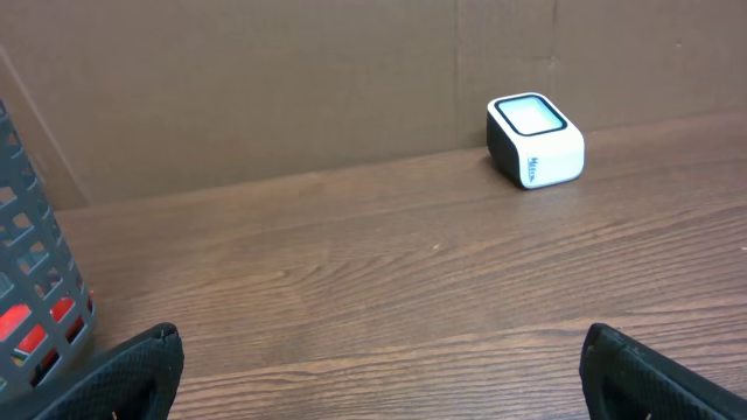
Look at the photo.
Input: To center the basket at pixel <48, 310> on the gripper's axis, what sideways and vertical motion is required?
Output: Left by 22.7 centimeters; down by 10.6 centimeters.
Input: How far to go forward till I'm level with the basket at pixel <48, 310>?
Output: 13.3 centimeters.
